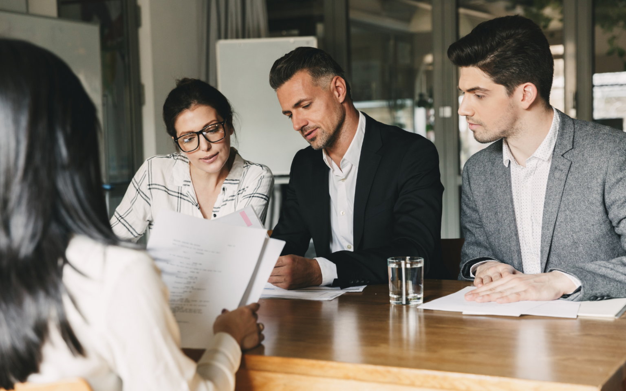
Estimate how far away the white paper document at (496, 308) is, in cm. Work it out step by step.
Edge pixels: (429, 301), (577, 315)
Physical size ≈ 32.2 cm
Size in pixels = √((577 − 429)² + (315 − 301)²) = 149 px
Focal length ≈ 550 px
Distance = focal length × physical size ÷ size in pixels = 550 × 32.2 ÷ 149 = 118.9 cm
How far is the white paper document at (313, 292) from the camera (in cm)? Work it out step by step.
Edge pixels: (263, 288), (362, 291)
Physical size ≈ 26.6 cm
Size in pixels = √((362 − 263)² + (291 − 288)²) = 99 px
Distance = focal length × physical size ÷ size in pixels = 550 × 26.6 ÷ 99 = 147.8 cm
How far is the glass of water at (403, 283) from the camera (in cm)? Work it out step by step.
Edge pixels: (406, 256), (406, 304)
Physical size ≈ 11.3 cm
Size in pixels = 304 − 256 = 48 px
Distance = focal length × physical size ÷ size in pixels = 550 × 11.3 ÷ 48 = 129.5 cm
